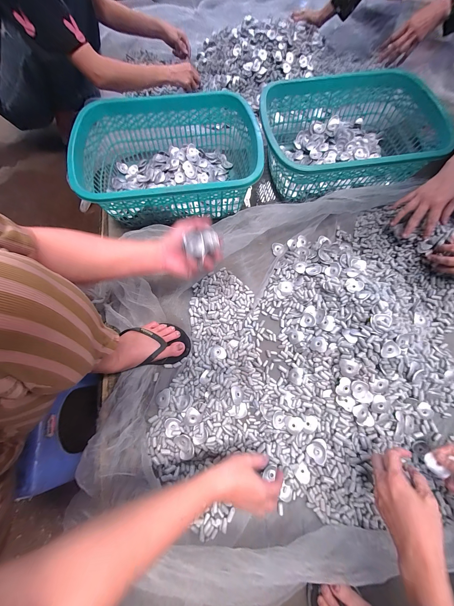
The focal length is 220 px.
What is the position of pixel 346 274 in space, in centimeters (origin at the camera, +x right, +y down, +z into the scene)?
(28.5, -6.8, 53.3)

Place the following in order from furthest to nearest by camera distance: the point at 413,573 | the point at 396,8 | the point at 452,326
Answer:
the point at 396,8
the point at 452,326
the point at 413,573

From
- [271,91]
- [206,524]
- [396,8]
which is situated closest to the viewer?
[206,524]

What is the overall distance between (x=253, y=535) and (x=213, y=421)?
0.201 m

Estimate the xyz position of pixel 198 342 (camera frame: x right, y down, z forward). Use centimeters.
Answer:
(-6.8, 9.4, 53.3)

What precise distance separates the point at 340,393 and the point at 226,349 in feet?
0.813

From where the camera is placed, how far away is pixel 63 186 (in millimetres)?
964

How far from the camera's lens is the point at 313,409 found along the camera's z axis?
0.463 meters

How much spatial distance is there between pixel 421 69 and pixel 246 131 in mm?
676

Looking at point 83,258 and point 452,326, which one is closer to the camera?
point 83,258

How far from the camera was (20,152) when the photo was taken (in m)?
1.004

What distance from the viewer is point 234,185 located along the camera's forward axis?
50.4 centimetres

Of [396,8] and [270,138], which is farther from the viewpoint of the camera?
[396,8]

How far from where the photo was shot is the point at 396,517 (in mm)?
305

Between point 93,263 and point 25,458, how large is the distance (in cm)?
37.7

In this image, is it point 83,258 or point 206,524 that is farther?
point 206,524

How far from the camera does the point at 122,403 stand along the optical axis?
1.511 ft

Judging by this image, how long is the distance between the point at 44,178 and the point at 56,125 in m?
0.212

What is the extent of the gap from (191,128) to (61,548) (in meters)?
0.886

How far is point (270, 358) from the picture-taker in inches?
20.70

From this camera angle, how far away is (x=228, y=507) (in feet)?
1.398

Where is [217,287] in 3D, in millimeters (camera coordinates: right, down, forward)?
(-24, -40, 574)

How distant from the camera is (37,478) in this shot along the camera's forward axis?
0.405m
